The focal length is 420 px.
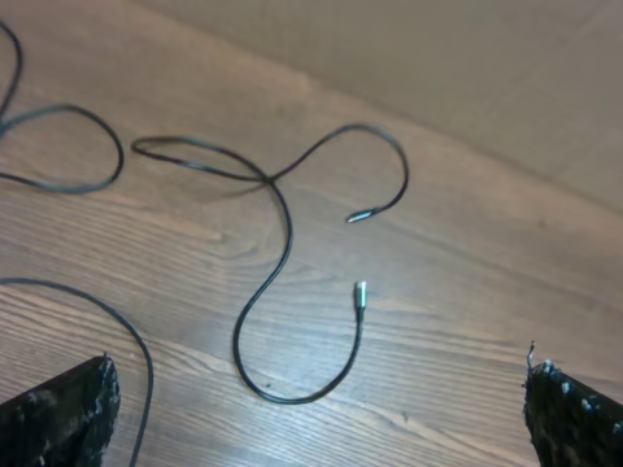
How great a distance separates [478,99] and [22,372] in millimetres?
565

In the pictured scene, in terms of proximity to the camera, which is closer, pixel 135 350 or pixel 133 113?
pixel 135 350

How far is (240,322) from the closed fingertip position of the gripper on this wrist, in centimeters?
35.2

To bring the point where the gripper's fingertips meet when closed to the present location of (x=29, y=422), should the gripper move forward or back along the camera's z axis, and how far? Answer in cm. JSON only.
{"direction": "back", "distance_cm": 2.6}

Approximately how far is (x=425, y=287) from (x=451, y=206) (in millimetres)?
120

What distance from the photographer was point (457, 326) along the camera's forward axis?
49.0 centimetres

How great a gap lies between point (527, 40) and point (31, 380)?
58.4 centimetres

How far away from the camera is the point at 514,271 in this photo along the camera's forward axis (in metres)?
0.535

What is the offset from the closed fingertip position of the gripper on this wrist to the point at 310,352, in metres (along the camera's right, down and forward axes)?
(-0.003, 0.090, 0.347)

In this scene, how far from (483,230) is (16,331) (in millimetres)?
526

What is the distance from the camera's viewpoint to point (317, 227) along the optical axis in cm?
49.2

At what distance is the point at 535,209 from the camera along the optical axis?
57.8 cm

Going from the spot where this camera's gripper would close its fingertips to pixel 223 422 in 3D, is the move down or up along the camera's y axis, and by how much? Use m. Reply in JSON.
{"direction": "down", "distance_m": 0.145}

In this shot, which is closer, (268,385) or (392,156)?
(268,385)

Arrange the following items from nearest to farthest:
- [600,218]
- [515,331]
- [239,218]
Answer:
[239,218] → [515,331] → [600,218]

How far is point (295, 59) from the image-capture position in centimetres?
55.0

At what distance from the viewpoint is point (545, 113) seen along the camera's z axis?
0.504 meters

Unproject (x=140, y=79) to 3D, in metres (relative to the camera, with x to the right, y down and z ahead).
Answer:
(-0.202, -0.183, 0.507)

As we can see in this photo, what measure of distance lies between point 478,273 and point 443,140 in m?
0.191

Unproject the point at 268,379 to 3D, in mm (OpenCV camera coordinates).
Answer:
(-43, 146, 423)

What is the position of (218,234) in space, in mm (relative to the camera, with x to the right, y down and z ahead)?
(-101, 1, 464)

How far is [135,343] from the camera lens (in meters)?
0.408

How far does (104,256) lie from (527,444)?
1.639 feet

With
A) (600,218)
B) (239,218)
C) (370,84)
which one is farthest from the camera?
(600,218)

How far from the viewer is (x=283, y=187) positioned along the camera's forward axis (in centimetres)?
50.1

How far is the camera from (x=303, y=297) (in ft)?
1.510

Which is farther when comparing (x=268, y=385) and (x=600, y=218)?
(x=600, y=218)
